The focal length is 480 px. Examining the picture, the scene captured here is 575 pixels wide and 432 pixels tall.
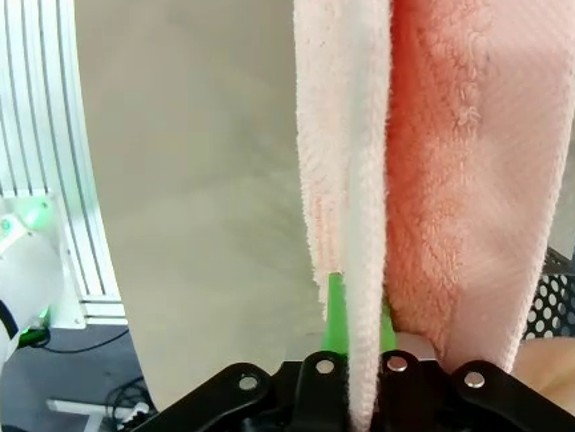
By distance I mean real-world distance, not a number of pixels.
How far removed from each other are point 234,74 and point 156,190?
15.7 centimetres

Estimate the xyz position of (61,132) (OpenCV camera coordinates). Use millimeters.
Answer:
(-328, -114, 639)

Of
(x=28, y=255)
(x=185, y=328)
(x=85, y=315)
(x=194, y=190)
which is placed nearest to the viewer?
(x=194, y=190)

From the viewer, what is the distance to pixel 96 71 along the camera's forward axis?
475 mm

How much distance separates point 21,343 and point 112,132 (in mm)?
413

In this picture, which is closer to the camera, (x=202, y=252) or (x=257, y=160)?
(x=257, y=160)

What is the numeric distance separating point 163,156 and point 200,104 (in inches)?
2.83

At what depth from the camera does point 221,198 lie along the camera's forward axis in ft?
1.746

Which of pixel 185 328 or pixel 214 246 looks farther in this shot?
pixel 185 328

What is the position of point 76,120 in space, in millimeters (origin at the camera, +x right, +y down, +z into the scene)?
(-302, -129, 633)

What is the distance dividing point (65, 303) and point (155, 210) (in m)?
0.341

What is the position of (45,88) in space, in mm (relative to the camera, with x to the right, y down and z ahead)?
(-349, -173, 614)

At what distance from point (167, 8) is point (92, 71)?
106 mm

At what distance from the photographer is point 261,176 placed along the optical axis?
521 millimetres

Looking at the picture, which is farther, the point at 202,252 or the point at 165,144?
the point at 202,252

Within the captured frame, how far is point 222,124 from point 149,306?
0.254m

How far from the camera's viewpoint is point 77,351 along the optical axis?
5.839 ft

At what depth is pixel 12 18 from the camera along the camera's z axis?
22.52 inches

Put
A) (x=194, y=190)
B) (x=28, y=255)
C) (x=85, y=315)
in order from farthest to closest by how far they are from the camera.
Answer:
1. (x=85, y=315)
2. (x=28, y=255)
3. (x=194, y=190)

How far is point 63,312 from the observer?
2.467 ft

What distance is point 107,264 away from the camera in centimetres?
72.3

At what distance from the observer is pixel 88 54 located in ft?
1.531

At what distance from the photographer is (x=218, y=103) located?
0.489m
